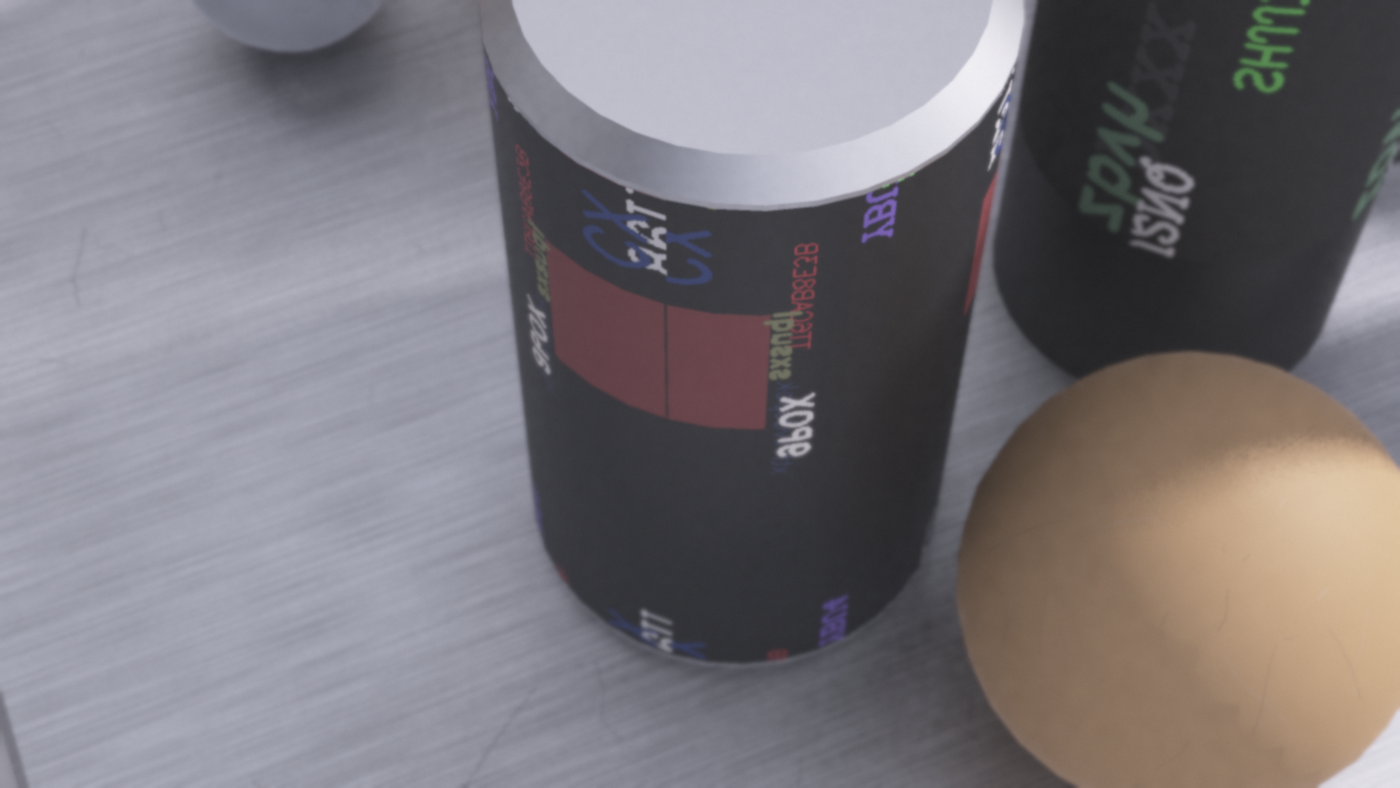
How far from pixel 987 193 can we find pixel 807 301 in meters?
0.030

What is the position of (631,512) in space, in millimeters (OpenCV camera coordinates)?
(-10, 17, 315)

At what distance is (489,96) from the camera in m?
0.274

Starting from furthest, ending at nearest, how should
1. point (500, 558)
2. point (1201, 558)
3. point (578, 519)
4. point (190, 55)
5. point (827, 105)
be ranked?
point (190, 55) → point (500, 558) → point (578, 519) → point (1201, 558) → point (827, 105)

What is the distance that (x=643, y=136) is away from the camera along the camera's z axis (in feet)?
0.828

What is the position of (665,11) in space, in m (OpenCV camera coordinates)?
(-0.004, -0.045, 0.263)

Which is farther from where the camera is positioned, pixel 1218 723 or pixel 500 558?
pixel 500 558

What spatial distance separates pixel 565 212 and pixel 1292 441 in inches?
4.07

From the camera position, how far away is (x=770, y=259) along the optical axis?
0.854 ft

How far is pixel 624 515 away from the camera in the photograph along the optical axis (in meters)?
0.317

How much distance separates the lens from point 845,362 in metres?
0.282

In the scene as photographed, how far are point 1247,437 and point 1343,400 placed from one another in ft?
0.300

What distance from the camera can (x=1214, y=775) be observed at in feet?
0.978

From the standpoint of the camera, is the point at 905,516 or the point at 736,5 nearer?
the point at 736,5

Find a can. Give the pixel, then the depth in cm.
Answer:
(743, 297), 26.6 cm

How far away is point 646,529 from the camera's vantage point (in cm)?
31.7

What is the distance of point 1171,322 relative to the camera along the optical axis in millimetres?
360

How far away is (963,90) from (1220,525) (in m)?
0.071
